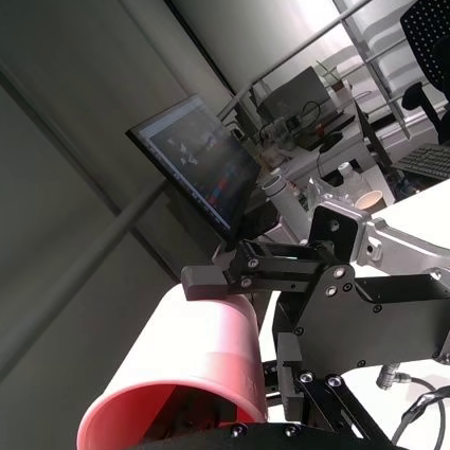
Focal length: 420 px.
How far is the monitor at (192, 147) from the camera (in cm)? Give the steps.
True size ≈ 37.8 cm
Endpoints: (159, 113), (246, 205)
Size in the image = √((246 − 159)² + (205 − 113)²) = 127 px
Depth = focal length × true size ÷ size in the image = 420 × 37.8 ÷ 127 = 125.0 cm
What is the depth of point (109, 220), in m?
1.372
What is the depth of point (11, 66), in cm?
127.5
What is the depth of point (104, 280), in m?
1.220
